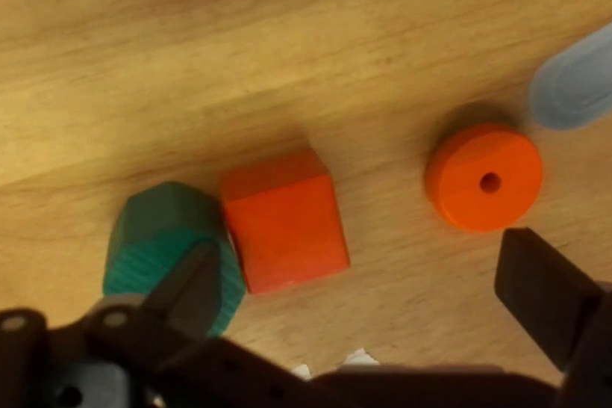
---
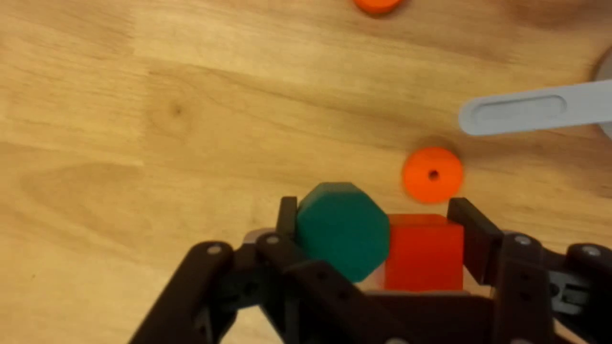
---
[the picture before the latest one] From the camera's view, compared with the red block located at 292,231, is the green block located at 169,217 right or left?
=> left
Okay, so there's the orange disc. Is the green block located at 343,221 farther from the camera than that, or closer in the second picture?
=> closer
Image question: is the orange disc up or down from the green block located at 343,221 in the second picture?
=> up
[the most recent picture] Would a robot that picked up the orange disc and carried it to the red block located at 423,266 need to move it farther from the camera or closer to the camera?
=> closer
